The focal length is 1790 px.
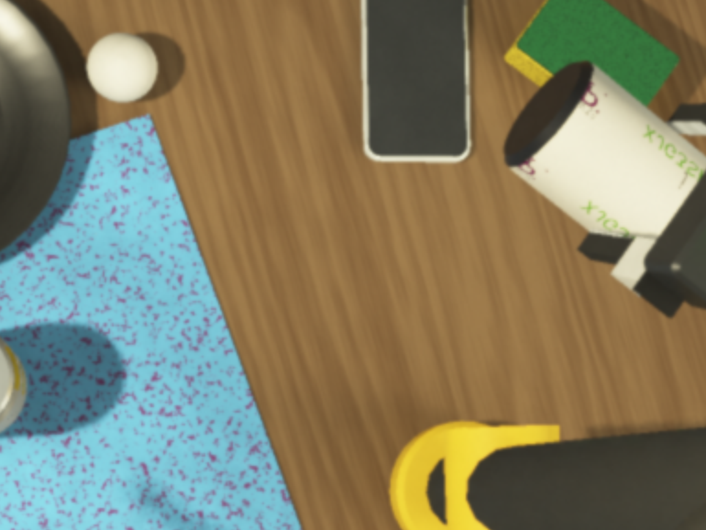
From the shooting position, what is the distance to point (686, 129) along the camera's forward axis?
887 millimetres

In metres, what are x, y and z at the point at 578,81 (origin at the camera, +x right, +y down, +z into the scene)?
(0.110, -0.089, 0.870)

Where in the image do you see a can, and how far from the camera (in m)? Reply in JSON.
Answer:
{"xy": [602, 154], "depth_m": 0.867}

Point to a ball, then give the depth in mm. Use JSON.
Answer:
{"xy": [121, 66], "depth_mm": 1095}

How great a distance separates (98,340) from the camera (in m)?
1.11

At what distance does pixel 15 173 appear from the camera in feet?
3.63

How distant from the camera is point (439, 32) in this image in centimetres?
115.8

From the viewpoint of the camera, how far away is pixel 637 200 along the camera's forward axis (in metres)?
0.88

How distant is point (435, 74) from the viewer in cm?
115.5

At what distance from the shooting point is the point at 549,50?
44.58 inches

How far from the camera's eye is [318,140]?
1148 millimetres

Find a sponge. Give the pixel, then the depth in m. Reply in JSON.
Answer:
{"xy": [593, 37], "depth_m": 1.137}

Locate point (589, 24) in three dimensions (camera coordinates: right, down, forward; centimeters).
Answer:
(15.0, -15.3, 113.8)
